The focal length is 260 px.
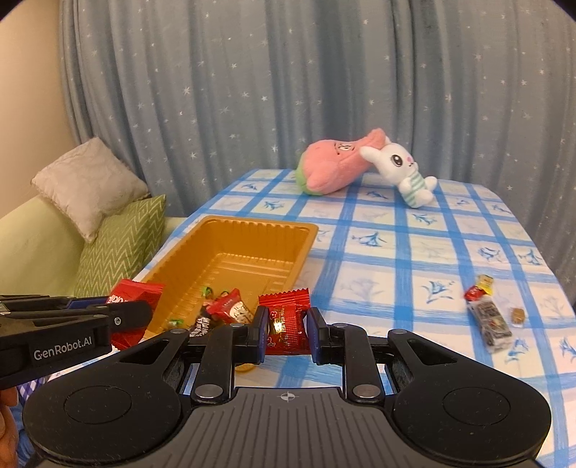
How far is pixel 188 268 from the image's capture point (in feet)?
1.40

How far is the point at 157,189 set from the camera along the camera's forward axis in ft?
3.77

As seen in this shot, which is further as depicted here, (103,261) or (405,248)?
(103,261)

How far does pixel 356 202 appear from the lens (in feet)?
2.06

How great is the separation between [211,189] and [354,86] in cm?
67.6

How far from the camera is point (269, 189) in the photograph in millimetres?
730

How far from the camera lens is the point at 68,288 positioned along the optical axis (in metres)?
0.91

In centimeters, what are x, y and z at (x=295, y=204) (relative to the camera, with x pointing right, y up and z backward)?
(1.8, 10.8, -64.1)

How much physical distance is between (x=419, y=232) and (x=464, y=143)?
47.2 cm

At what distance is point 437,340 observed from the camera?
0.29m

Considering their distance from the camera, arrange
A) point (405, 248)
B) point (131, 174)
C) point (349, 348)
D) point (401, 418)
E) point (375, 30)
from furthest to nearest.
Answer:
point (131, 174), point (375, 30), point (405, 248), point (349, 348), point (401, 418)

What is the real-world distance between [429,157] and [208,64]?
0.81 m

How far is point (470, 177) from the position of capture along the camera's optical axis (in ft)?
2.40

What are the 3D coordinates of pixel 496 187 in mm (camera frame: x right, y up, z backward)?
(723, 214, -705)

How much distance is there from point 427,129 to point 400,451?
0.86 m

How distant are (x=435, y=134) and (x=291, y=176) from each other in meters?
0.47

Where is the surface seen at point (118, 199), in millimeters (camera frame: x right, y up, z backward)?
(-729, 215, -989)

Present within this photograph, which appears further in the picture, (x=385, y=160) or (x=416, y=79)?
(x=416, y=79)

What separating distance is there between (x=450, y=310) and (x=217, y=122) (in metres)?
0.93

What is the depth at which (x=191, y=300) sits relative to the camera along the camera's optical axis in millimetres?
402

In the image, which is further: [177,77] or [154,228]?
[154,228]

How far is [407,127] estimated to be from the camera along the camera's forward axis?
69.8 cm

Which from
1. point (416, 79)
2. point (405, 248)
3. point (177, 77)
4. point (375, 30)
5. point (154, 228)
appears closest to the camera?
point (405, 248)
